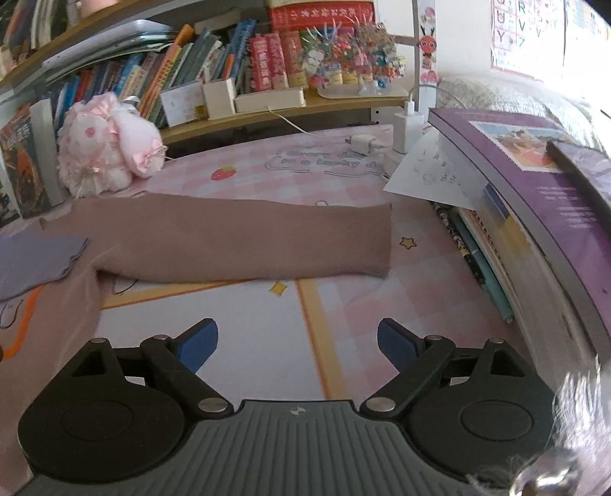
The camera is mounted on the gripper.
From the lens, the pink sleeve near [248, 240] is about 11 inches away.
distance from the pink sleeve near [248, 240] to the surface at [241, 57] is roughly 15 inches
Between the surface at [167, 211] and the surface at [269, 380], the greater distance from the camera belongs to the surface at [167, 211].
